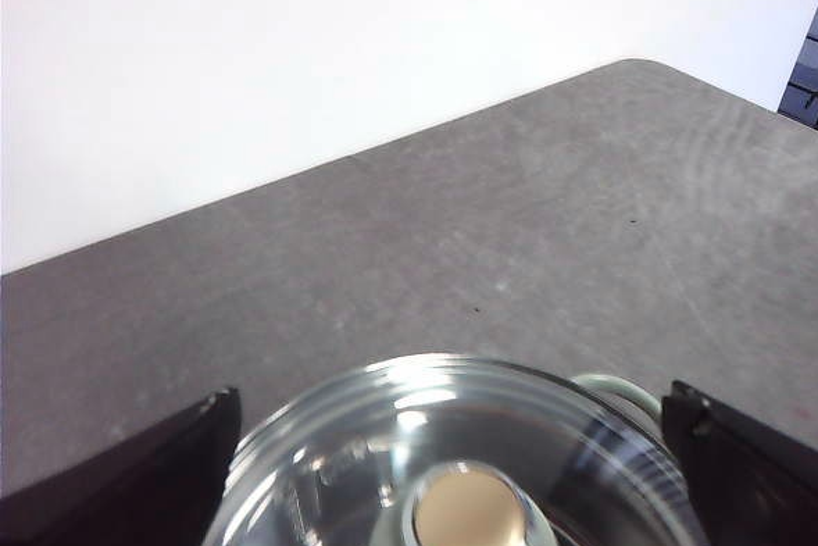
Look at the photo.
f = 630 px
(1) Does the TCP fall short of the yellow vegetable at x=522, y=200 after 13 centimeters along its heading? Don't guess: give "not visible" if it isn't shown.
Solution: not visible
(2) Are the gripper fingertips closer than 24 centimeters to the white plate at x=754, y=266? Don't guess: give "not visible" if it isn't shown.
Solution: not visible
(3) I want to know the distance between the gripper fingertips and the knob at x=474, y=528. Don't guess: give "not visible" if it isn't shown.
Solution: approx. 10.9 centimeters
(4) Teleop question: on the wrist feed, do I drive up or down to aim at the lid at x=458, y=498? Don't guess: give "not visible" if it isn't shown.
Solution: down
